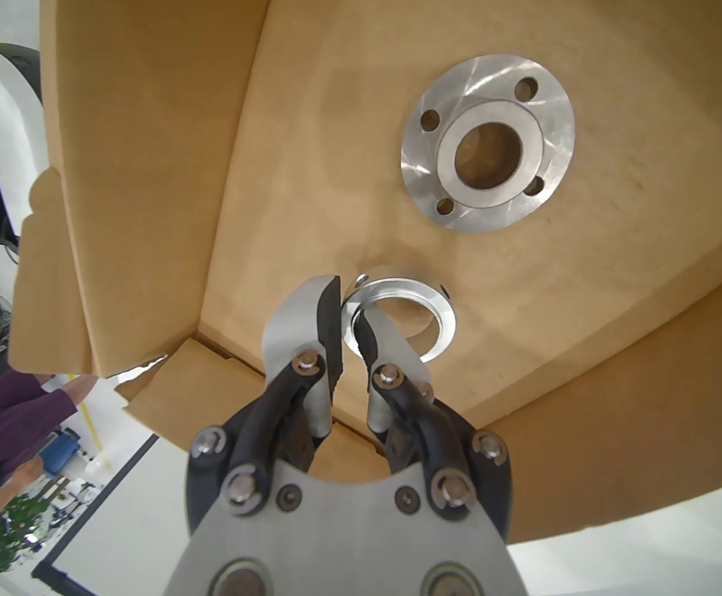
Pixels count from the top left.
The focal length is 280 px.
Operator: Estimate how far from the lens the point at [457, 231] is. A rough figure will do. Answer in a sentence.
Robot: It's roughly 5 in from the lens.
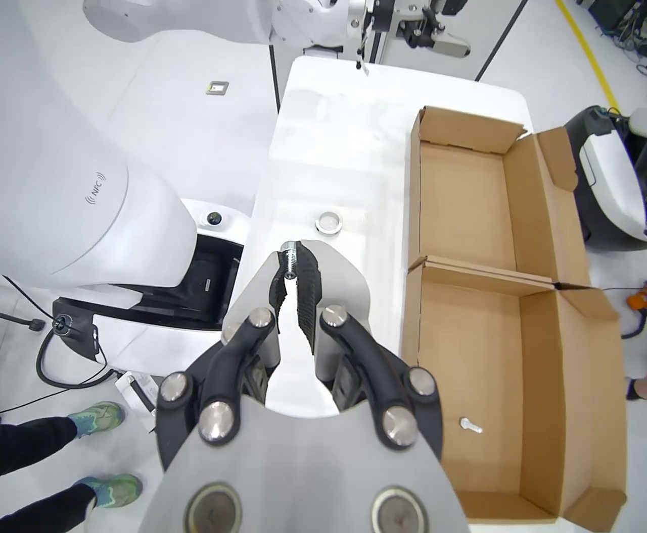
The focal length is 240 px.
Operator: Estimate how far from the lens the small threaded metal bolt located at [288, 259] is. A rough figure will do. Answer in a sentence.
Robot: It's roughly 5 in from the lens.
